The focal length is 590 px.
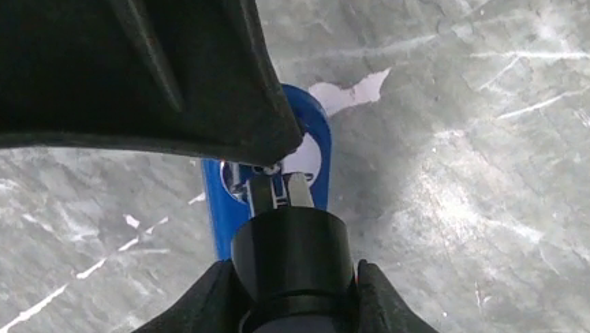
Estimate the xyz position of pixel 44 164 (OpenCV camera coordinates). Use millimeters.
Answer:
(-123, -1, 297)

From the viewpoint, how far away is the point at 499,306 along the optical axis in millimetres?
244

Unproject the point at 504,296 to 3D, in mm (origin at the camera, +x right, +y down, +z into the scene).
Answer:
(89, 55, 241)

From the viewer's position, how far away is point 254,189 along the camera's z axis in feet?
0.477

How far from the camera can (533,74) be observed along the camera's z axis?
0.198 meters

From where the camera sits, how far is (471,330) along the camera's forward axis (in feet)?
0.836

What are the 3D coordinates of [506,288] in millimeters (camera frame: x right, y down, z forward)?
(88, 51, 239)

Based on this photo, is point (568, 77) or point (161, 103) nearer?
point (161, 103)

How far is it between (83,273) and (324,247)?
0.781 ft

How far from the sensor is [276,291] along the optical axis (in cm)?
11.9

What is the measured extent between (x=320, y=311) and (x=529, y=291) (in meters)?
0.152

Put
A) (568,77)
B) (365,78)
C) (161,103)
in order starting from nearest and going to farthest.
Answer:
(161,103) → (568,77) → (365,78)

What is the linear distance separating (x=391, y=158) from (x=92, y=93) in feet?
0.458

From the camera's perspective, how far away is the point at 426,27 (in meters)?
0.204

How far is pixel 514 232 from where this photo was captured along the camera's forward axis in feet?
0.744

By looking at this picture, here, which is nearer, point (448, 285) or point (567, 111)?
point (567, 111)

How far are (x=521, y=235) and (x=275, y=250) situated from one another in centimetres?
13.8

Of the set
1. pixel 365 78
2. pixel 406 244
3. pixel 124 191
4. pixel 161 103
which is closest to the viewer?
pixel 161 103

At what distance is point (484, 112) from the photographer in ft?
0.688

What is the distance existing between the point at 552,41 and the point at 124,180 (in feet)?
0.639

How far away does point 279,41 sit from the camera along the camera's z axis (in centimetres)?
22.5

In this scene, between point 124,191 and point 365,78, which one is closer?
point 365,78

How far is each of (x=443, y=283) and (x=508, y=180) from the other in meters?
0.057
